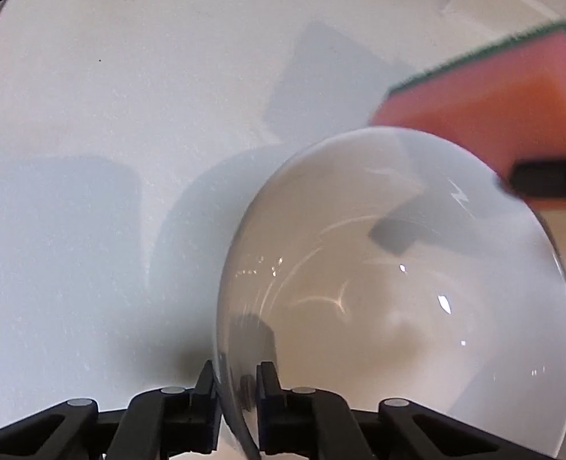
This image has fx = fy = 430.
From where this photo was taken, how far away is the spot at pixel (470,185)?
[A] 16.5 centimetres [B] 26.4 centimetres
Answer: [A] 16.5 centimetres
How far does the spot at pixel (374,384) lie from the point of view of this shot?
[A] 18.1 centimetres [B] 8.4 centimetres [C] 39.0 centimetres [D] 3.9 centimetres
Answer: [A] 18.1 centimetres
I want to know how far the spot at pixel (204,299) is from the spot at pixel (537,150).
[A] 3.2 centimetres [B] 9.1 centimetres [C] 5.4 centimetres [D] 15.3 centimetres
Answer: [D] 15.3 centimetres
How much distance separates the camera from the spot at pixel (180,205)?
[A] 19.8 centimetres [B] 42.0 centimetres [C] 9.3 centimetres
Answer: [A] 19.8 centimetres
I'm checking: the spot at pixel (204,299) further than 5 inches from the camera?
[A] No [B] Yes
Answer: [B] Yes
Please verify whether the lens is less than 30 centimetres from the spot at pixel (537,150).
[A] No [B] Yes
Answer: [B] Yes
